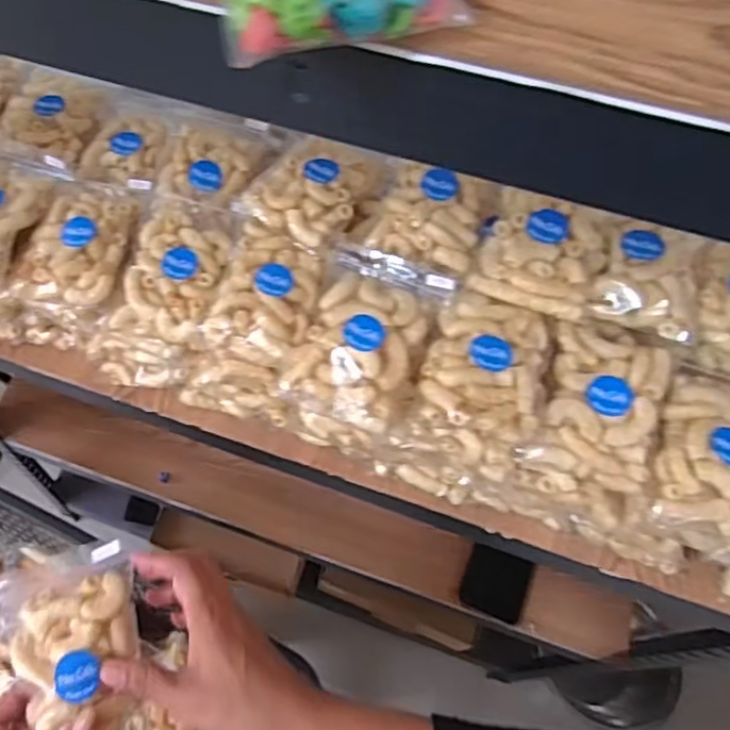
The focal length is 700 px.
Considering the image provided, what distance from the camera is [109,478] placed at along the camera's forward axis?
0.966m

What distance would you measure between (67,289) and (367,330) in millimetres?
243

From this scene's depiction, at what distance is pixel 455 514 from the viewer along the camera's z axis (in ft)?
2.055

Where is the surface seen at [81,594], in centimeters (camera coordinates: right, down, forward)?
(-19.8, 15.7, 46.8)

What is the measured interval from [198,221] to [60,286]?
129mm

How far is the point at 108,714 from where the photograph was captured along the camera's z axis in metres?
0.452

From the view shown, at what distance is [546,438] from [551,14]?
351 millimetres

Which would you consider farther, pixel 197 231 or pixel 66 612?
pixel 197 231

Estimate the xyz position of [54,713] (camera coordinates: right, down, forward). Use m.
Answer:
(-0.199, 0.220, 0.433)

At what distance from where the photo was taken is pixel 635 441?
54.1 cm

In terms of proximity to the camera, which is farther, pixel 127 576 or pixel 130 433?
pixel 130 433

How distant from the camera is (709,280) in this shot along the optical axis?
1.849 ft

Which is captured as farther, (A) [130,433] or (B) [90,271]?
(A) [130,433]

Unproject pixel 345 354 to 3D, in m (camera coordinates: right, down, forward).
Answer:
(-0.018, -0.009, 0.506)

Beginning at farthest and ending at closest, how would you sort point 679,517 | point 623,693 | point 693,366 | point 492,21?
1. point 623,693
2. point 693,366
3. point 679,517
4. point 492,21

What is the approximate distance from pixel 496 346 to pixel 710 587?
277mm

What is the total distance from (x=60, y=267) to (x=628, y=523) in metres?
0.477

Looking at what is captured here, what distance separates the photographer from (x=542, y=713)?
4.781ft

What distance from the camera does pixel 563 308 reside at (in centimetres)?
54.1

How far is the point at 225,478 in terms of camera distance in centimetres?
96.8

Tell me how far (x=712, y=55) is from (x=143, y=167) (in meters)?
0.496

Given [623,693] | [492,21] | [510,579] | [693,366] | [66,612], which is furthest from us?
[623,693]

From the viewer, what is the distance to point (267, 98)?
25.5 centimetres
